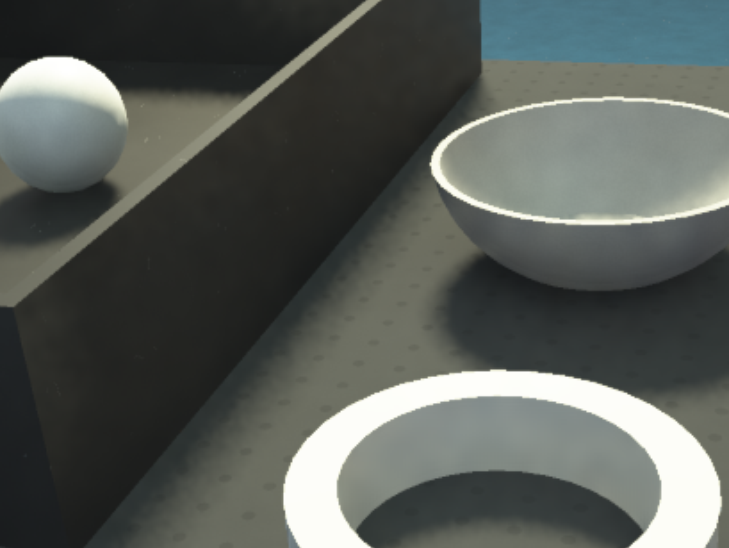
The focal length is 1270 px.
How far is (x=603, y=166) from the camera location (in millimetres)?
490

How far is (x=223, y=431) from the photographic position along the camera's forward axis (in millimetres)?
374

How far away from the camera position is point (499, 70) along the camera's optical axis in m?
0.657

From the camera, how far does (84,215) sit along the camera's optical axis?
1.716 ft

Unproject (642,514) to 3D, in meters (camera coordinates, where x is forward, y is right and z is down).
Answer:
(0.319, 0.069, 0.060)

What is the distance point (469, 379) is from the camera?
0.345 meters

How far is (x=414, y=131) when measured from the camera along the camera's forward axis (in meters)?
0.561

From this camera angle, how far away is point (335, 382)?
395mm

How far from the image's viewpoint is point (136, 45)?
711 mm

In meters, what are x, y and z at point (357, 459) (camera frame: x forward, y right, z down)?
(0.322, -0.002, 0.047)

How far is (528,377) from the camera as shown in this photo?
0.344 meters

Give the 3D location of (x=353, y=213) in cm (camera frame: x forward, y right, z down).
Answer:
(49.9, -0.4, -2.3)
